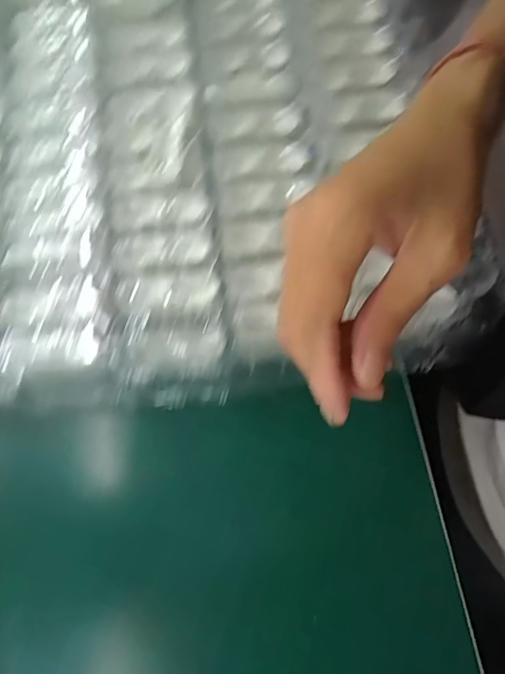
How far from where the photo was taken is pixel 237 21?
38.5 centimetres

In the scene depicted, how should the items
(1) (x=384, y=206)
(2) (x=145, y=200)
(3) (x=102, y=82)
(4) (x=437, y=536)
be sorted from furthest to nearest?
1. (3) (x=102, y=82)
2. (2) (x=145, y=200)
3. (4) (x=437, y=536)
4. (1) (x=384, y=206)

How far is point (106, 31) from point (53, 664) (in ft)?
1.467

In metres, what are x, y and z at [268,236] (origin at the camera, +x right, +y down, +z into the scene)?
(0.009, -0.067, 0.324)

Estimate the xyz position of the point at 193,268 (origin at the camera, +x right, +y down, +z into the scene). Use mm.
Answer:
(-40, -44, 313)

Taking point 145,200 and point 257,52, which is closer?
point 145,200

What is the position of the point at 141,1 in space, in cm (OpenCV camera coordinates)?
(-8.8, -25.8, 37.5)

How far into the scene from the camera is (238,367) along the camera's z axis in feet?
1.017

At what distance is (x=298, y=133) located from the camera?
0.347 m

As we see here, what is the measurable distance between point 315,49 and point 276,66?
0.037m

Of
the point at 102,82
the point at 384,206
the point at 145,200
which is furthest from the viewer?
the point at 102,82

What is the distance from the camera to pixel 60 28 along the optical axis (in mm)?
383

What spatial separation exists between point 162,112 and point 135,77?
0.053 meters

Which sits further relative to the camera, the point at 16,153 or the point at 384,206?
the point at 16,153

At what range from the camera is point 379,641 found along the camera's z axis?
27.7cm

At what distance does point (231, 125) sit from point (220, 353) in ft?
0.546

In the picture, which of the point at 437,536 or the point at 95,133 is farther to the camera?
the point at 95,133

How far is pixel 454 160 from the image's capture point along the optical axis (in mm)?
185

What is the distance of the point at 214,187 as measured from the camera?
13.01 inches

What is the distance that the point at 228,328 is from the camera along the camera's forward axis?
308 millimetres

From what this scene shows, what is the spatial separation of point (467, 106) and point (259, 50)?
23.2 cm

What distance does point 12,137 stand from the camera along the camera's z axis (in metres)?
0.349

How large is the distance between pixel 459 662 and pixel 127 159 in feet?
1.249
